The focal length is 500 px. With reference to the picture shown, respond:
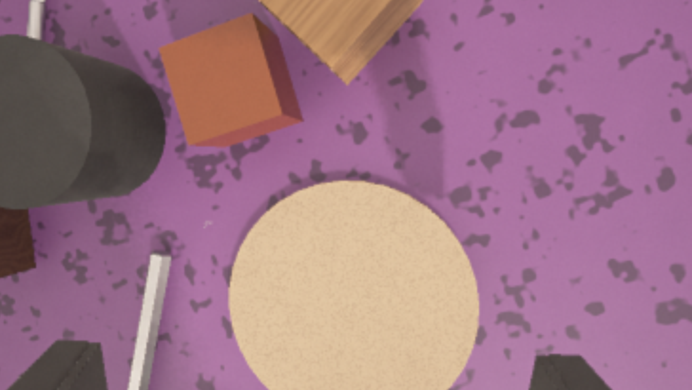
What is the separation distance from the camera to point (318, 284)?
18.0 cm

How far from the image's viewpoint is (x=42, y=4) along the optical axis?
185mm

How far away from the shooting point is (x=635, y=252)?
0.171 metres

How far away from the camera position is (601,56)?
167 mm

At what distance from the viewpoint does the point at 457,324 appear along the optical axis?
0.175m

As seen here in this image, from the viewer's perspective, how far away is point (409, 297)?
6.95 inches

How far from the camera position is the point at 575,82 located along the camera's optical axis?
0.169 meters

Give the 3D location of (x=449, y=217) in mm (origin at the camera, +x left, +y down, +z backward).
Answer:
(-35, 8, -177)

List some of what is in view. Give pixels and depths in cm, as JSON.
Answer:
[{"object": "cube", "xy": [230, 82], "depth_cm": 15.1}, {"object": "cylinder", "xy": [48, 124], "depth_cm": 14.3}, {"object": "coaster", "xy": [354, 303], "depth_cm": 17.9}]

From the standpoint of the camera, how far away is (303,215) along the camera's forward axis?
0.587ft
